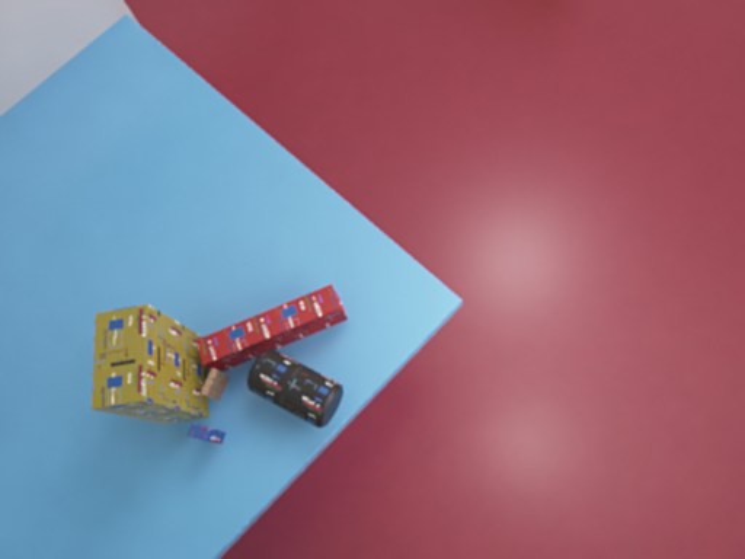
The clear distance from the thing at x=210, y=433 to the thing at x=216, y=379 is 4.0 cm.
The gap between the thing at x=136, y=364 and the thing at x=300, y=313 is 0.9 cm.
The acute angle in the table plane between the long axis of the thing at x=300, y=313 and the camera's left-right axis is 21 degrees.
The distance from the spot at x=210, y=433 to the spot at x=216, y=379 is 7.6 cm.
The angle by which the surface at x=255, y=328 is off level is 0 degrees.
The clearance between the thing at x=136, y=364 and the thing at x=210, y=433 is 1.4 cm.
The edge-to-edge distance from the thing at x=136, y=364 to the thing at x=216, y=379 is 0.8 cm.
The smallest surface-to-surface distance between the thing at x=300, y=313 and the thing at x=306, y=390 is 0.9 cm.
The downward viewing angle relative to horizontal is 69 degrees.
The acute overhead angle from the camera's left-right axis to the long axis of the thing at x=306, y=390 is 28 degrees.
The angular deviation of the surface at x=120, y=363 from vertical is 90 degrees.
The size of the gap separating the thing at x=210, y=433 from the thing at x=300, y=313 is 8.0 cm.
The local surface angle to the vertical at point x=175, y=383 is 0 degrees.
